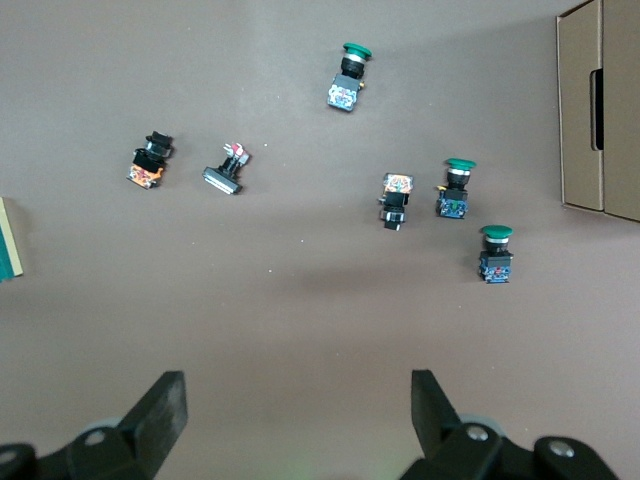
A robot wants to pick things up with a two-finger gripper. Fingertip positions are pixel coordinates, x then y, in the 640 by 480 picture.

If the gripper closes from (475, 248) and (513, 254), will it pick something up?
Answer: Yes

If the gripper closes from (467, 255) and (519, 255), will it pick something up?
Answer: Yes

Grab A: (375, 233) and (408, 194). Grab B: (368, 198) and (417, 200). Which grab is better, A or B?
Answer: B

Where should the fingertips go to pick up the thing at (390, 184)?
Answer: [[372, 199], [412, 205]]

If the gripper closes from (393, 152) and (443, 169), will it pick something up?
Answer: No

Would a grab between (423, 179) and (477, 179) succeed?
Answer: Yes

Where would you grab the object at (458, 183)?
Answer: [[429, 184], [471, 190]]

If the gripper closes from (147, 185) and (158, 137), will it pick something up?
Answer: No

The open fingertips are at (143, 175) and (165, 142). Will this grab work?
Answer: No

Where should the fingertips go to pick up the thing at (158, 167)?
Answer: [[129, 165], [176, 158]]

